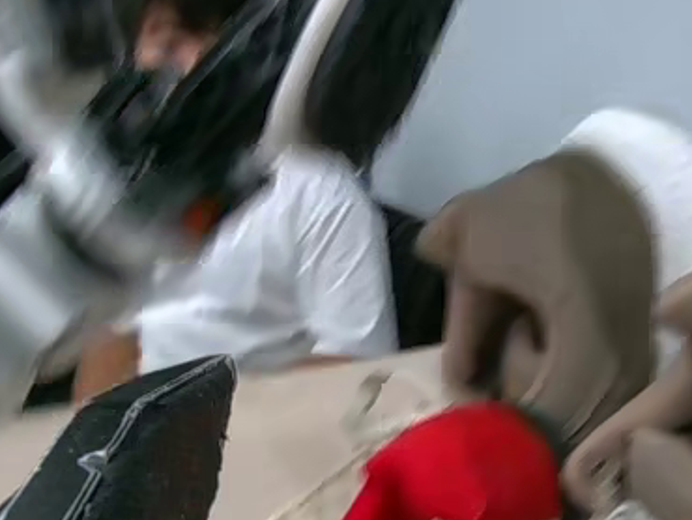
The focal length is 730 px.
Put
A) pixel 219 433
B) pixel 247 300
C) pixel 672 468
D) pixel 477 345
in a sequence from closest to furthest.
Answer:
1. pixel 219 433
2. pixel 672 468
3. pixel 477 345
4. pixel 247 300

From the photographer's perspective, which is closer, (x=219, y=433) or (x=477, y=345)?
(x=219, y=433)

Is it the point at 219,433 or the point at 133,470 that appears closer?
the point at 133,470

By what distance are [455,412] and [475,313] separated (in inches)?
2.65

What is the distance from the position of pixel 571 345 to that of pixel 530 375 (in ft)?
0.10

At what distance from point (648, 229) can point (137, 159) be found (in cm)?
16.8

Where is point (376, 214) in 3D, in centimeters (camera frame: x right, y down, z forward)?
(3.9, -5.6, 93.0)

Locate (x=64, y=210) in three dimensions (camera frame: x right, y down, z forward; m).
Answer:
(-0.082, -0.014, 0.228)

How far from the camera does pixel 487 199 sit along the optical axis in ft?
0.85

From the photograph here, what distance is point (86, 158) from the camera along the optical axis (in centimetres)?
22.3

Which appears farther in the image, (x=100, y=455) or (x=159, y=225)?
(x=159, y=225)

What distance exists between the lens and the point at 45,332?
0.777ft

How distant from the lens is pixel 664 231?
245 mm

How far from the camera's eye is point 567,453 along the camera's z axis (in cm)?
23.1

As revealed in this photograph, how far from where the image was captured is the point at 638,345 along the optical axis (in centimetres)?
24.9

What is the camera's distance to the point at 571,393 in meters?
0.24

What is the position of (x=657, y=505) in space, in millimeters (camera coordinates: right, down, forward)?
(95, 75, 209)

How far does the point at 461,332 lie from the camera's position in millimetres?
297

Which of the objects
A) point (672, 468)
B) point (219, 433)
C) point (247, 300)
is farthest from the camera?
point (247, 300)

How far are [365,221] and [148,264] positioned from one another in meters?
0.68

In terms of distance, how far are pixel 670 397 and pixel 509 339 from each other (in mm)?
89

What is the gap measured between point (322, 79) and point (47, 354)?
14.3 centimetres

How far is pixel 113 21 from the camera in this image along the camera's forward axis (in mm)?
233
